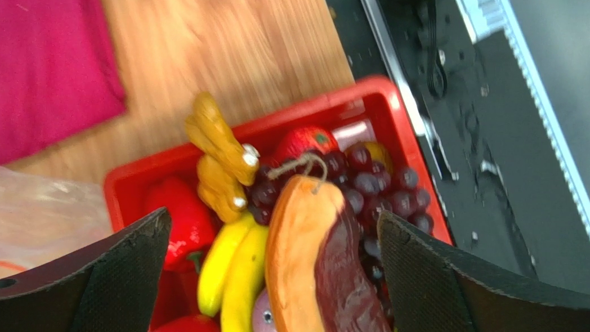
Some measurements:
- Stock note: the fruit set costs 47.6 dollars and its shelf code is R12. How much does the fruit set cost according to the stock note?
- 47.6 dollars
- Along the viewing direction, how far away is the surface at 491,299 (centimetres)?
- 6.8 cm.
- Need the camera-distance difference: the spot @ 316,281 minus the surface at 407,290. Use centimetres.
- 13.8 cm.
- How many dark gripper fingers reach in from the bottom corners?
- Two
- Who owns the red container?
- Can't tell from the photo
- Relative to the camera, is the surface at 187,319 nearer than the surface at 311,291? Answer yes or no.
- No.
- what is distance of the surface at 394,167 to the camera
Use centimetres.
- 34.7 cm.
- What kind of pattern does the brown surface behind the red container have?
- Wood grain
